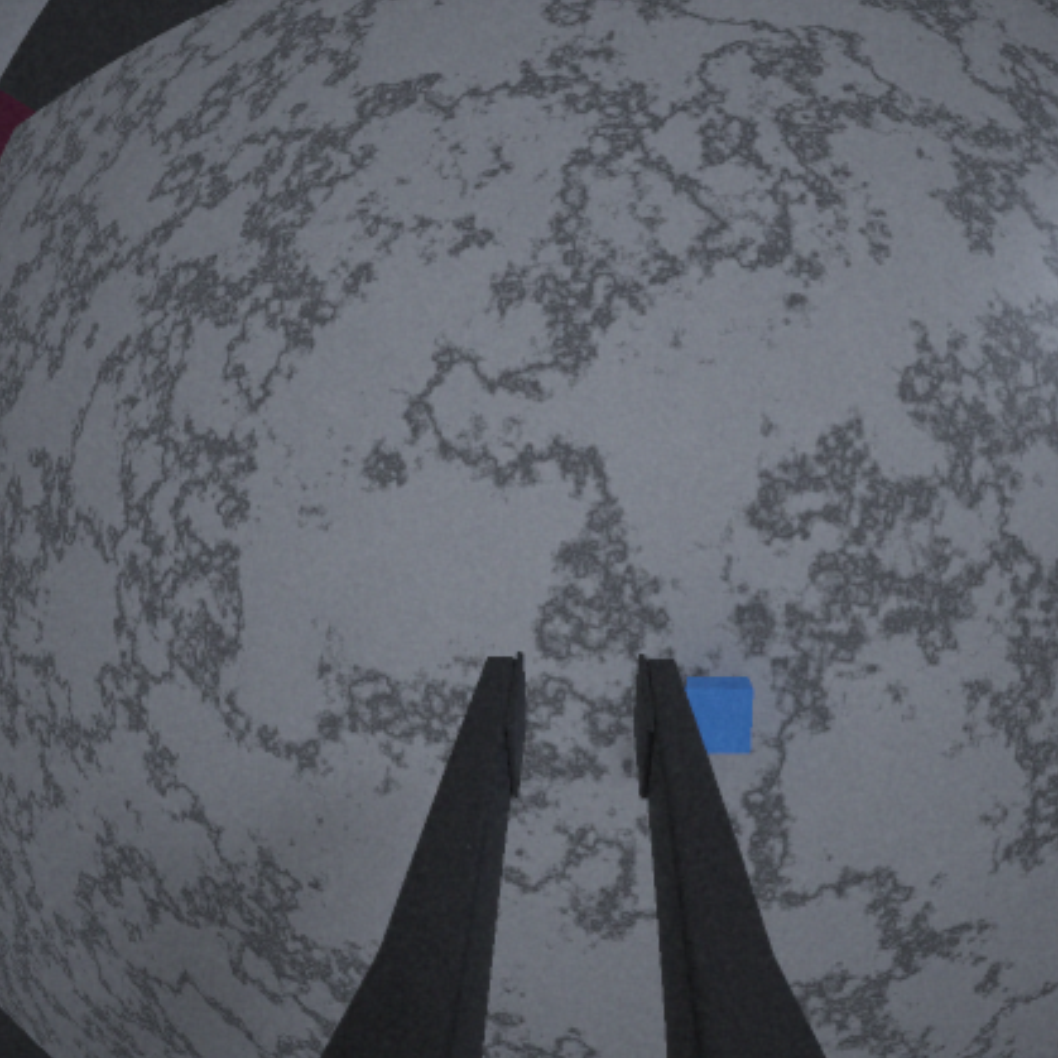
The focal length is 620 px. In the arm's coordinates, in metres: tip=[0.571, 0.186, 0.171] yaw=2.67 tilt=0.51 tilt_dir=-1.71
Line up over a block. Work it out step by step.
Block: at (723, 710)
Where the gripper would land: (632, 632)
Error right in the picture ≈ 0.031 m
Error up in the picture ≈ -0.022 m
Picture right, in the arm's axes = (cos(yaw), sin(yaw)) = (cos(2.67), sin(2.67)) = (-0.891, 0.454)
Picture up, in the arm's axes = (-sin(yaw), cos(yaw)) = (-0.454, -0.891)
Move = error right × picture right + error up × picture up = 0.031 × (-0.891, 0.454) + (-0.022) × (-0.454, -0.891) = (-0.018, 0.034) m
New position = tip + move = (0.571, 0.186) + (-0.018, 0.034) = (0.553, 0.220) m
Distance to move = √((-0.018)² + 0.034²) = 0.038 m
Lined up before moving (within 0.02 m)? 0.038 ≥ 0.02, so no
